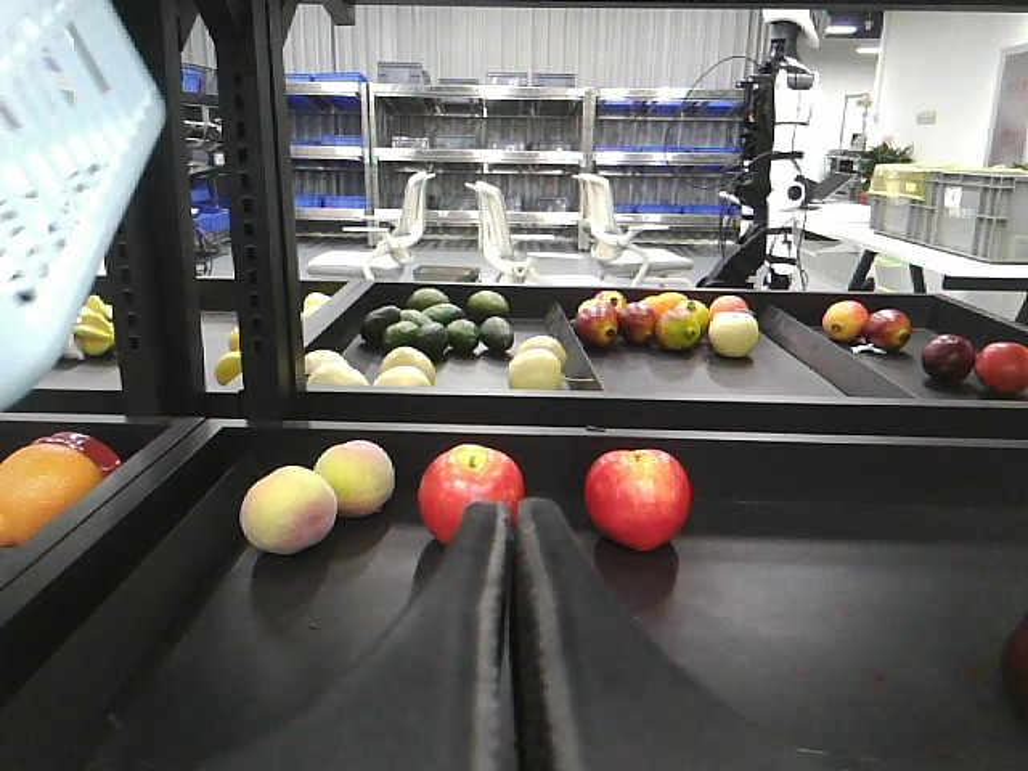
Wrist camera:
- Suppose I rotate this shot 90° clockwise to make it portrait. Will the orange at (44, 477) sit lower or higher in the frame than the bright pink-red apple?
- higher
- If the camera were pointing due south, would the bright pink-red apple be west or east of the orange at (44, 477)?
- west
